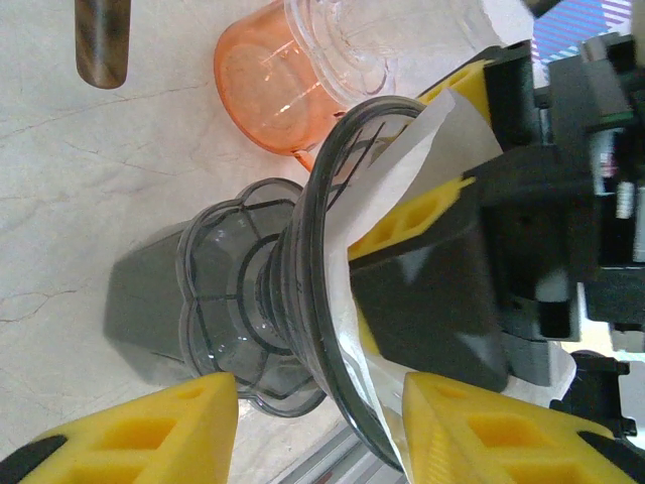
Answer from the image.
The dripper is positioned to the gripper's left.
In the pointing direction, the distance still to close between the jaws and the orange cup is 21.3 centimetres.
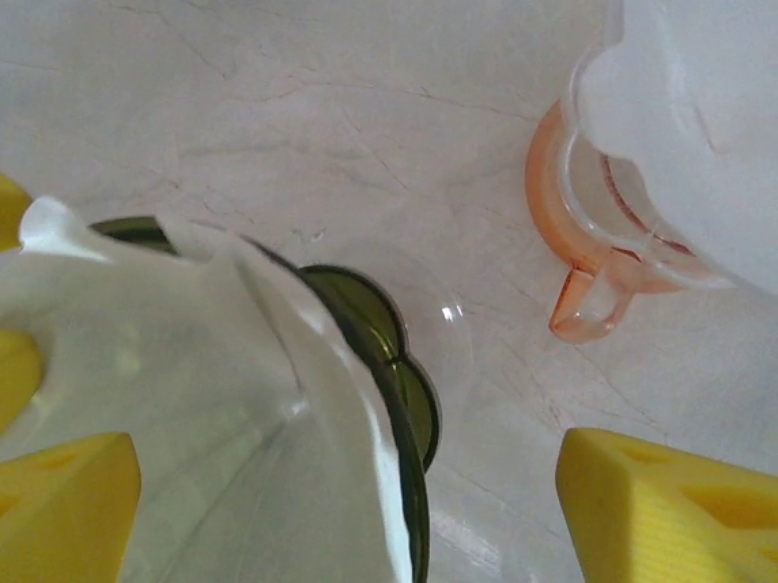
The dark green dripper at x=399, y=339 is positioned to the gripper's right.
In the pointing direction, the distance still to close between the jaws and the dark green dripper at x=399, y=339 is 6.7 centimetres.
